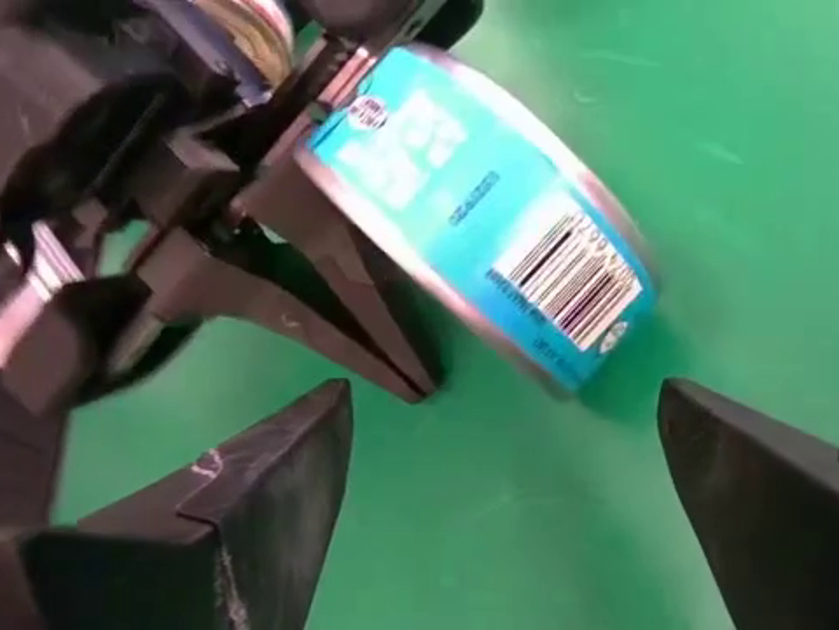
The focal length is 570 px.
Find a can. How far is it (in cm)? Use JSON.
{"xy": [446, 172], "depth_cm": 11.6}
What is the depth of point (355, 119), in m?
0.119
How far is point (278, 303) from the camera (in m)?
0.162
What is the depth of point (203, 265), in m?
0.152
